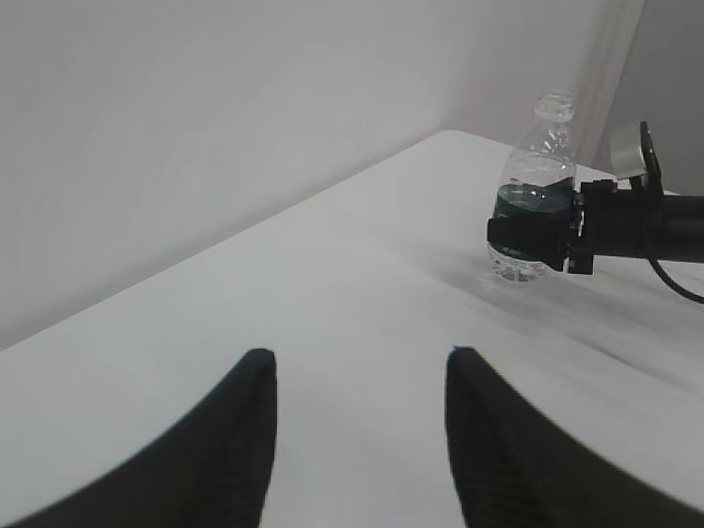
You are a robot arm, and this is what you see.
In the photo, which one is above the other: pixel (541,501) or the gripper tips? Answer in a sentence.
In the photo, the gripper tips are above pixel (541,501).

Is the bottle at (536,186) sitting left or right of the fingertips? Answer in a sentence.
Relative to the end effector, the bottle at (536,186) falls on the right.

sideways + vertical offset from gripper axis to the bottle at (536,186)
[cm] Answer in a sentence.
To line the gripper up with the bottle at (536,186) in its own frame, it should move 15.4 cm to the right and 4.7 cm down.

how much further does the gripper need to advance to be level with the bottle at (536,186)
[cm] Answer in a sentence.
In the gripper's forward direction, the gap from the tips to the bottle at (536,186) measures 35.5 cm.

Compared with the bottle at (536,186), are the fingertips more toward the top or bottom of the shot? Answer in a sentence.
The fingertips are closer to the bottom edge than the bottle at (536,186).

